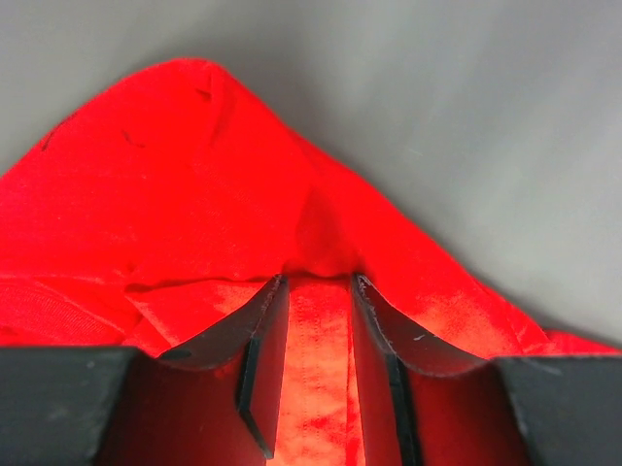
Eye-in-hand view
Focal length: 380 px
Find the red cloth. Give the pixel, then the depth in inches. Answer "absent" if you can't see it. (174, 185), 5.3 inches
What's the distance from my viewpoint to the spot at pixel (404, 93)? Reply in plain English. Roughly 5.0 inches from the viewpoint.
